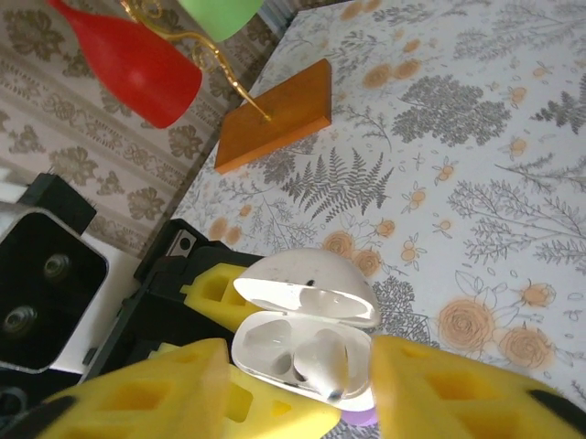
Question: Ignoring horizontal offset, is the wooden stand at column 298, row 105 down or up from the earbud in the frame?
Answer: up

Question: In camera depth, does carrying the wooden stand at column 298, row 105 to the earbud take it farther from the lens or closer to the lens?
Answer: closer

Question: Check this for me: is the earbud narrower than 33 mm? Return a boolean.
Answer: true

